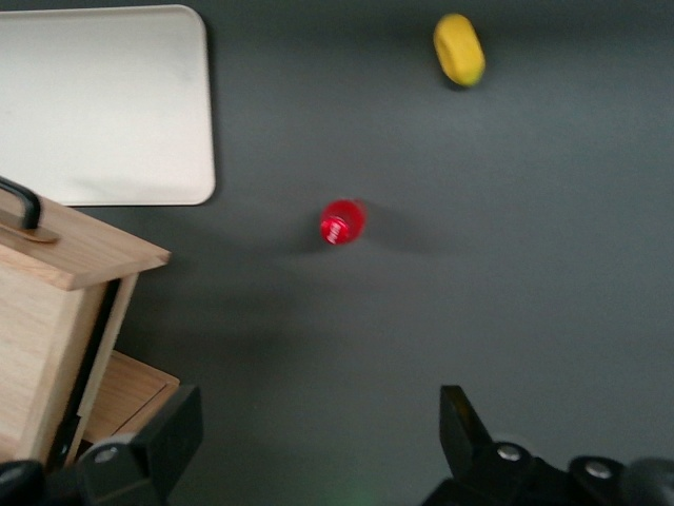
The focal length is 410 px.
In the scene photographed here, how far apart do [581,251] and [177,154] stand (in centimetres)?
60.5

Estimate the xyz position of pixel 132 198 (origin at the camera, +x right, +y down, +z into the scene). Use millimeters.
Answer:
(-315, -83, 606)

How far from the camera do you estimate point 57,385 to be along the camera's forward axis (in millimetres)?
388

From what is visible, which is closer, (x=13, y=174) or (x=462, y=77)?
(x=462, y=77)

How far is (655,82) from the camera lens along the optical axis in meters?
0.54

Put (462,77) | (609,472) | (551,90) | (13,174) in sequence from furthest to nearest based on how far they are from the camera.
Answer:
1. (13,174)
2. (551,90)
3. (462,77)
4. (609,472)

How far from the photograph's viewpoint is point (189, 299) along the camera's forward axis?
2.081 feet

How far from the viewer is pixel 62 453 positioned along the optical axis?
440mm

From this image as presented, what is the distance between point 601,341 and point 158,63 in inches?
30.17

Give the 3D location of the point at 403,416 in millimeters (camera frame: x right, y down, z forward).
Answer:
(100, 263, 651)

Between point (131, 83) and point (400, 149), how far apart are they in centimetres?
39.5

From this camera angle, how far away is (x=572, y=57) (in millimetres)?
535

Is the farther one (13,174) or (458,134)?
(13,174)

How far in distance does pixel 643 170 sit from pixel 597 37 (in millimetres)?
190

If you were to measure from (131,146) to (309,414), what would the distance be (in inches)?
19.57

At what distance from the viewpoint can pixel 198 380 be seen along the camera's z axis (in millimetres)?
660

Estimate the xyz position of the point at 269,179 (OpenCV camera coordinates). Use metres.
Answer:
(-0.106, -0.107, 0.591)

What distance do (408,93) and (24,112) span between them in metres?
0.56

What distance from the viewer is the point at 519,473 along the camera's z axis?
8.8 centimetres

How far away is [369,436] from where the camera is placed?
662 mm

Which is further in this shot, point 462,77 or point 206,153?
point 206,153

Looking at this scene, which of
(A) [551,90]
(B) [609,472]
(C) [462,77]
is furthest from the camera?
(A) [551,90]

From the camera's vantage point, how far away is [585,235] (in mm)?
580
